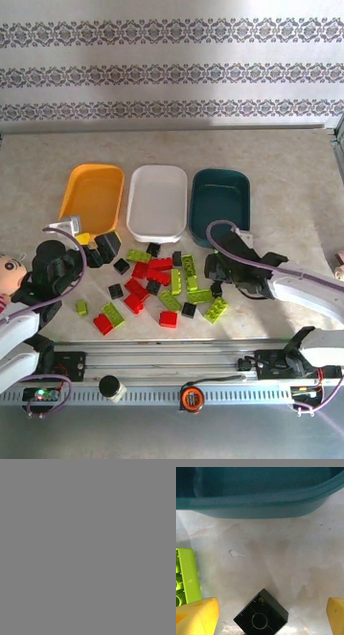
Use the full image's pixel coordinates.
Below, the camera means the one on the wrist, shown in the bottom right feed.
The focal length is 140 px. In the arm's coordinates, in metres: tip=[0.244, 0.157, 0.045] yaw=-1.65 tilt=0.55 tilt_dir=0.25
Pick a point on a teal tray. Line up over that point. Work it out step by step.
Teal tray: at (265, 498)
Going straight down, the gripper lands at: (280, 592)
Error right in the image ≈ 0.002 m
Error up in the image ≈ 0.060 m
Image right, in the arm's axes = (cos(yaw), sin(yaw)) = (cos(-1.65), sin(-1.65)) = (-0.079, -0.997)
Image up, in the arm's axes = (-sin(yaw), cos(yaw)) = (0.997, -0.079)
Move = error right × image right + error up × image up = 0.002 × (-0.079, -0.997) + 0.060 × (0.997, -0.079) = (0.060, -0.007) m
Goal = tip + move = (0.244, 0.157) + (0.060, -0.007) = (0.304, 0.150) m
Length of the move = √(0.060² + (-0.007)²) = 0.060 m
Already lined up (within 0.02 m)? 0.060 ≥ 0.02, so no
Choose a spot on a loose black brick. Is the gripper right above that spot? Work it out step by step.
Loose black brick: at (260, 618)
Going straight down, the gripper lands at: (280, 592)
Error right in the image ≈ -0.014 m
Error up in the image ≈ -0.017 m
Image right, in the arm's axes = (cos(yaw), sin(yaw)) = (cos(-1.65), sin(-1.65)) = (-0.079, -0.997)
Image up, in the arm's axes = (-sin(yaw), cos(yaw)) = (0.997, -0.079)
Move = error right × image right + error up × image up = -0.014 × (-0.079, -0.997) + (-0.017) × (0.997, -0.079) = (-0.016, 0.015) m
Goal = tip + move = (0.244, 0.157) + (-0.016, 0.015) = (0.228, 0.172) m
Length of the move = √((-0.016)² + 0.015²) = 0.022 m
Lined up (within 0.02 m)? 0.022 ≥ 0.02, so no
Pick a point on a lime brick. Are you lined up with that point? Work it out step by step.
Lime brick: at (177, 577)
Going straight down, the gripper lands at: (280, 592)
Error right in the image ≈ -0.094 m
Error up in the image ≈ 0.015 m
Image right, in the arm's axes = (cos(yaw), sin(yaw)) = (cos(-1.65), sin(-1.65)) = (-0.079, -0.997)
Image up, in the arm's axes = (-sin(yaw), cos(yaw)) = (0.997, -0.079)
Move = error right × image right + error up × image up = -0.094 × (-0.079, -0.997) + 0.015 × (0.997, -0.079) = (0.022, 0.093) m
Goal = tip + move = (0.244, 0.157) + (0.022, 0.093) = (0.266, 0.250) m
Length of the move = √(0.022² + 0.093²) = 0.096 m
Lined up (within 0.02 m)? 0.096 ≥ 0.02, so no
